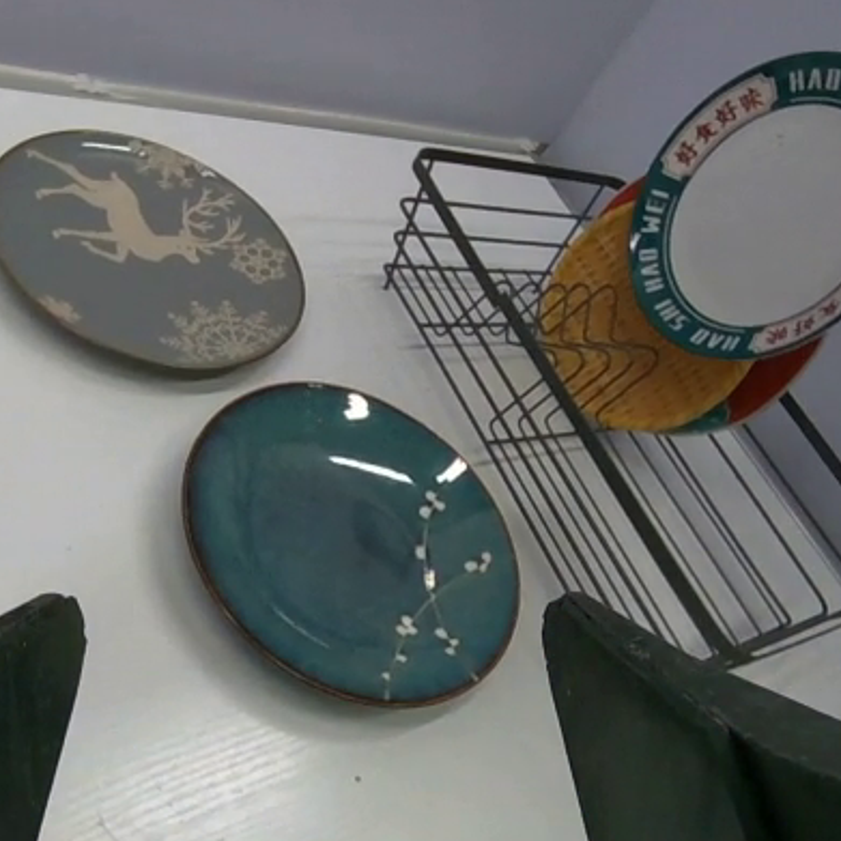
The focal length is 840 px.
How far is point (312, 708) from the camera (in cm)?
44.0
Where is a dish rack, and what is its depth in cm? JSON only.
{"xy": [738, 543], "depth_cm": 70.2}
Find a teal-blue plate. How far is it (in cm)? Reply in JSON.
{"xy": [347, 540], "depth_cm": 50.1}
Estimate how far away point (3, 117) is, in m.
0.572
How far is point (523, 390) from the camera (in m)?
0.677
